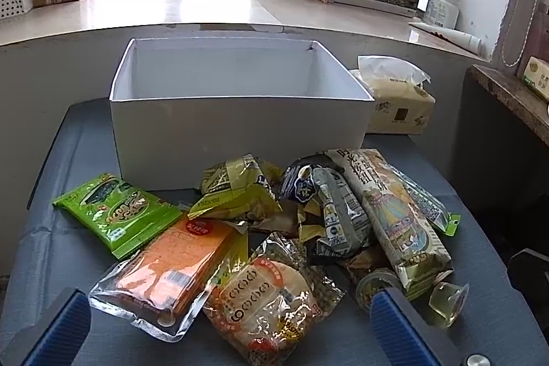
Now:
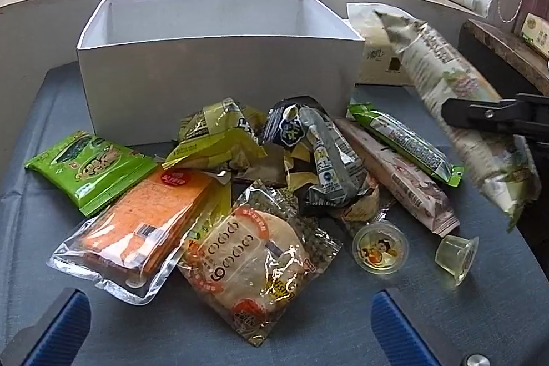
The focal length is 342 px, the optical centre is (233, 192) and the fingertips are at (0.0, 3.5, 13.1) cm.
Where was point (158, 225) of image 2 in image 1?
[185, 271]
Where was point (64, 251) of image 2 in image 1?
[99, 291]
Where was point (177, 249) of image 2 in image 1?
[202, 293]
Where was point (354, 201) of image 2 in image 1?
[358, 252]
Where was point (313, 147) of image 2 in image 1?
[323, 204]
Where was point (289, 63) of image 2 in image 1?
[303, 119]
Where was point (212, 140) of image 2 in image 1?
[234, 194]
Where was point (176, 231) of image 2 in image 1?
[201, 277]
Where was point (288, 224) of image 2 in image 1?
[299, 273]
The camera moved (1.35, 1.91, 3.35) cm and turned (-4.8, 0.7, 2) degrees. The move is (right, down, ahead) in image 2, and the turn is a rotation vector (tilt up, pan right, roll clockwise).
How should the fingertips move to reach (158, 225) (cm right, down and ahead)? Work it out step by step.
In image 1: (185, 271)
Lens distortion: small
With the camera's turn undone = (185, 271) rotated by (4.8, -0.7, -2) degrees = (184, 243)
Disparity in x = 184 - 158 = 26 px
Pixels from centre = 184 - 233 = -49 px
Depth = (focal length * move right - pixels from centre * move ahead) / disparity = (342 * 1.35 - (-49) * 3.35) / 26 = (461.7 - (-164.15)) / 26 = 625.85 / 26 = 24.1 cm
Right of the camera = (x - centre x) * depth / focal length = (158 - 233) * 24.1 / 342 = -5.3 cm
Down from the camera = (y - centre y) * depth / focal length = (225 - 192) * 24.1 / 342 = 2.3 cm
Offset = (right, down, depth) - fingertips = (-5.3, 2.3, 24.1) - (0.0, 3.5, 13.1) = (-5.3, -1.2, 11.0) cm
Would closing now pinch that exact spot? no
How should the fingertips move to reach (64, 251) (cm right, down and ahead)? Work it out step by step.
In image 1: (99, 291)
Lens distortion: too large to triangulate
Depth by eye ~ 21.5 cm
Right of the camera ~ -11.8 cm
Down from the camera ~ 4.1 cm
Offset = (right, down, depth) - fingertips = (-11.8, 4.1, 21.5) - (0.0, 3.5, 13.1) = (-11.8, 0.6, 8.4) cm
Would closing now pinch that exact spot? no
